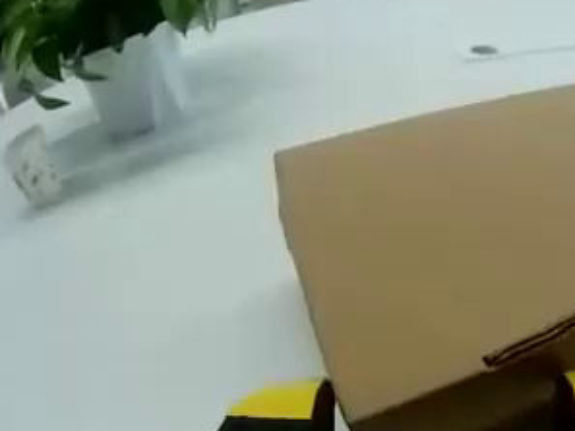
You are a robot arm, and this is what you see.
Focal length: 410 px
- viewer distance to the surface at (281, 91): 51.8 centimeters
- closer: the surface at (498, 70) or the surface at (264, 178): the surface at (264, 178)
- the surface at (376, 306) or the surface at (392, 217) farther away: the surface at (392, 217)
- d(the surface at (264, 178), the surface at (376, 306)): 26.5 centimeters
- the surface at (477, 165) → the surface at (281, 91) length: 39.5 centimeters
- distance the surface at (488, 147) to the surface at (392, 217): 6.1 centimeters
